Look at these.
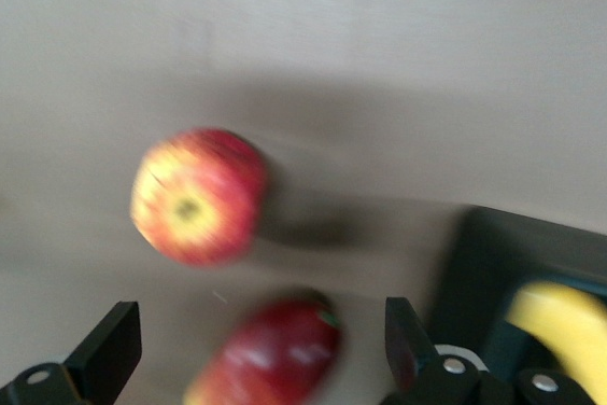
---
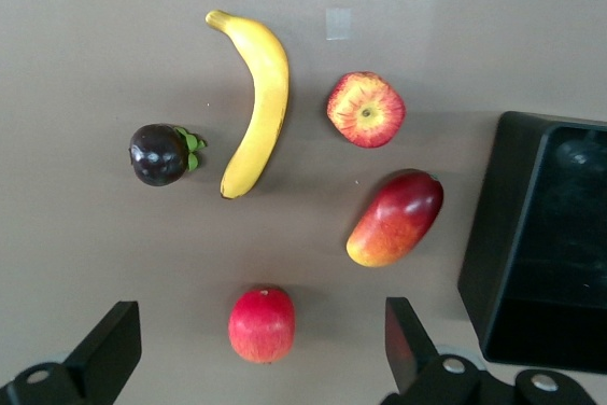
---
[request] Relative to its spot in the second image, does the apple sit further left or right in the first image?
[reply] left
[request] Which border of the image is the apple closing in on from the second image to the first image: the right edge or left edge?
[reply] left edge
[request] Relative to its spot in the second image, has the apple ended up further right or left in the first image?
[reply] left
